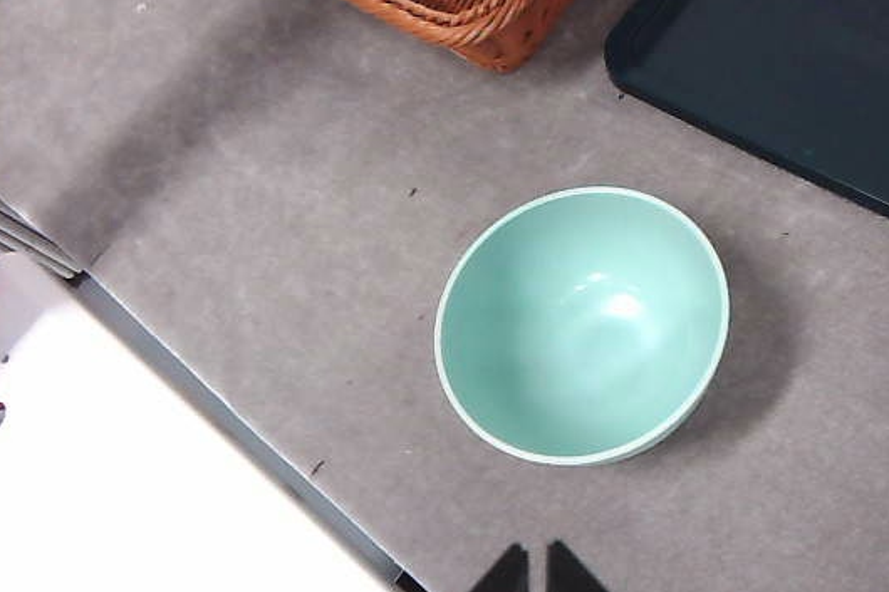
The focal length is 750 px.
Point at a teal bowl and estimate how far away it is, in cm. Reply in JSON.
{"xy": [582, 322], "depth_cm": 35.9}
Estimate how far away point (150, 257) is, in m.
0.460
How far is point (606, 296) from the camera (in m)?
0.358
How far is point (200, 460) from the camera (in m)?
0.401
